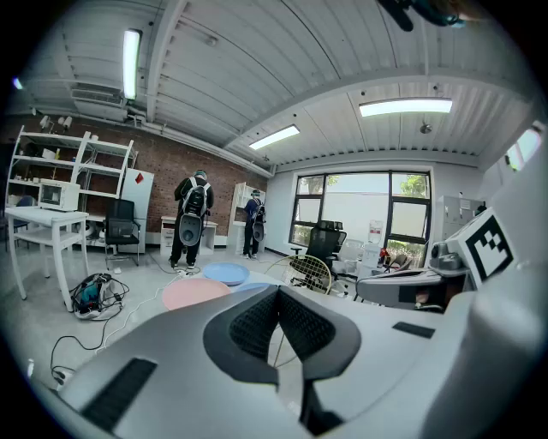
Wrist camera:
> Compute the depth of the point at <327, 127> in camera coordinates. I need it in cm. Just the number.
195.7
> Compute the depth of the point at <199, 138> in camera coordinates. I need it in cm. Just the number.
269.9
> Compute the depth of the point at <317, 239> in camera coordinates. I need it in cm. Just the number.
202.9
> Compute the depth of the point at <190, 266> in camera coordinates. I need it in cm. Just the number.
184.6
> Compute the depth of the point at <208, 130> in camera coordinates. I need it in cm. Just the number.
241.6
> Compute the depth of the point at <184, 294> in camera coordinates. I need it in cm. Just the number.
38.0
